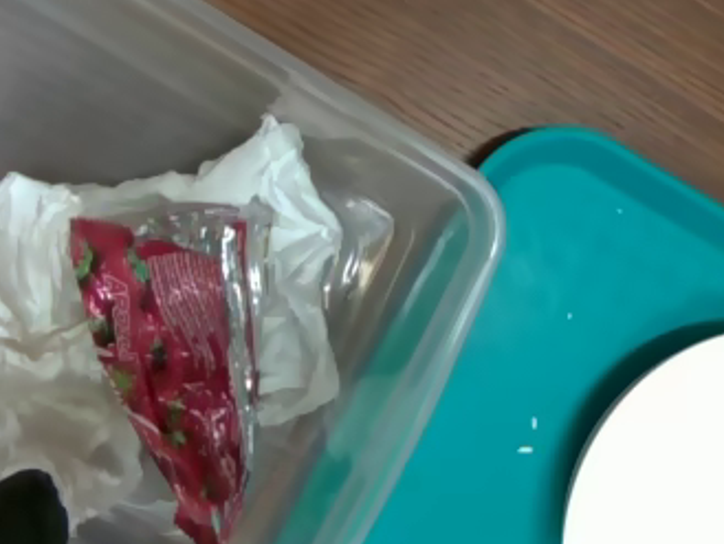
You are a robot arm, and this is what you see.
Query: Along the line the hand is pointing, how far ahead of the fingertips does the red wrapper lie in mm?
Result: 139 millimeters
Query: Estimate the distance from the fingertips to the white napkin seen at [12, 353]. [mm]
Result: 203 millimeters
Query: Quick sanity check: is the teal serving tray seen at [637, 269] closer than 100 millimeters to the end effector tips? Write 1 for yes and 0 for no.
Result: 0
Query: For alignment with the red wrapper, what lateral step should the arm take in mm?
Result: Left: 79 millimeters
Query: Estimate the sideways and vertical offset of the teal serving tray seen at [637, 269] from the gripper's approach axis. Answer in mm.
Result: Right: 106 millimeters, down: 77 millimeters
